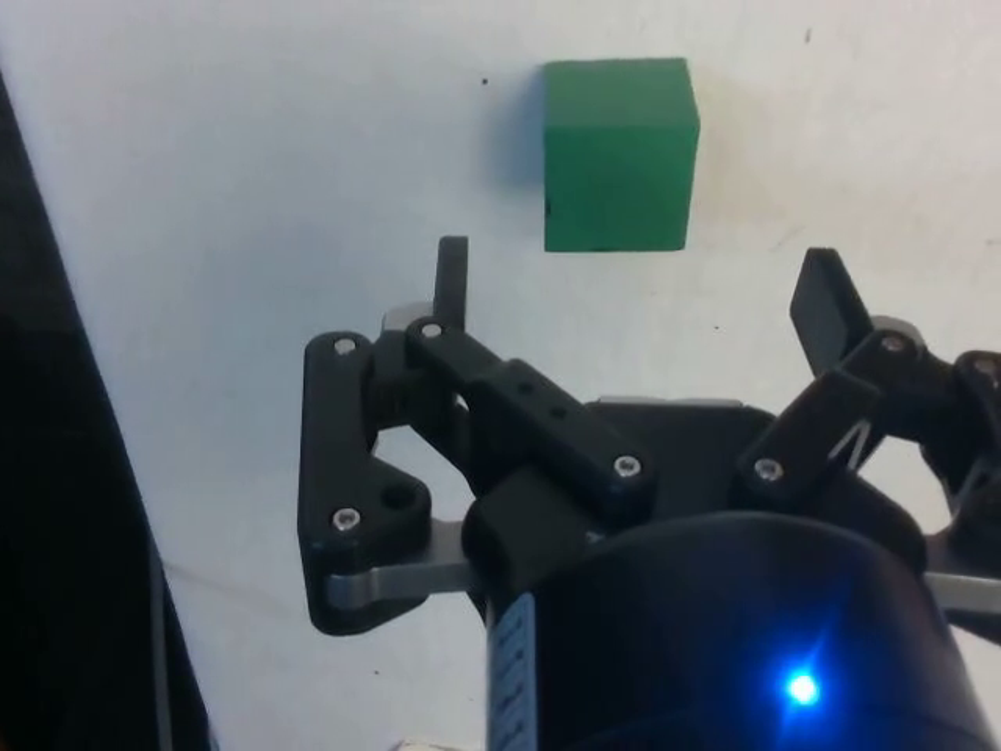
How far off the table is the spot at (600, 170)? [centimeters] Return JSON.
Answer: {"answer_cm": 5.0}
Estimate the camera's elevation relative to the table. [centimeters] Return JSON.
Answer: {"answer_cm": 33.4}
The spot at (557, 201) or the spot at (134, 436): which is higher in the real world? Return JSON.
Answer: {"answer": "spot at (557, 201)"}
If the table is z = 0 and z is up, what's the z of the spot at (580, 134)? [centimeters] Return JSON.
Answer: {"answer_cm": 5.0}
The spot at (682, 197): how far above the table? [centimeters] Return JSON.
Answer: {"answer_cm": 5.1}
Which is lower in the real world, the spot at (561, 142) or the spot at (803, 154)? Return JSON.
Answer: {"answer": "spot at (803, 154)"}
